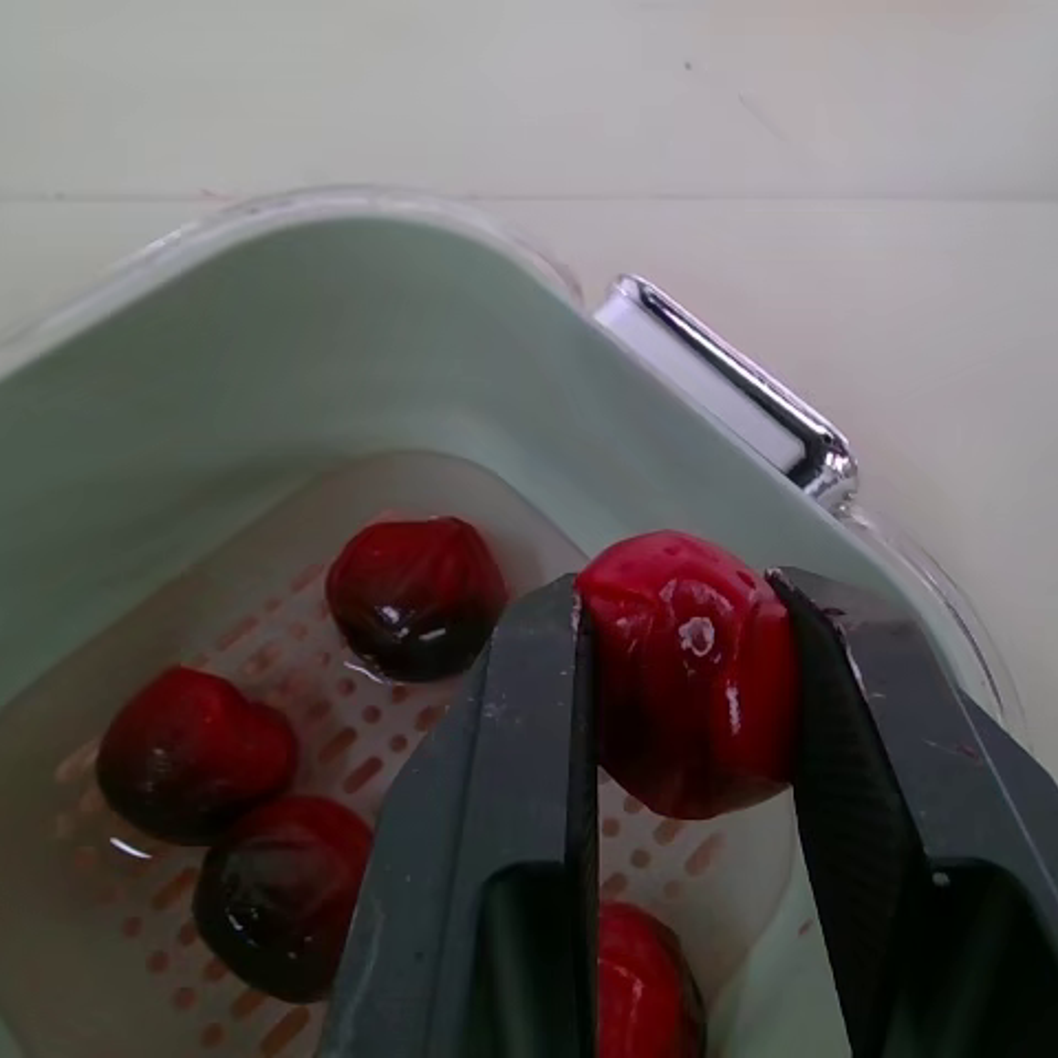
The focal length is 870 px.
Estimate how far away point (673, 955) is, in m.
0.140
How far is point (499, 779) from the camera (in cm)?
6.3
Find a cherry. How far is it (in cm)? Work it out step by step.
Location: (686, 706)
Opposite edges: (674, 532), (713, 816)
Size in pixels = √((713 − 674)² + (816 − 532)²) = 287 px
Physical size ≈ 2.8 cm
Distance = focal length × physical size / size in pixels = 870 × 2.8 / 287 = 8.5 cm
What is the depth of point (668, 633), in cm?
8.2
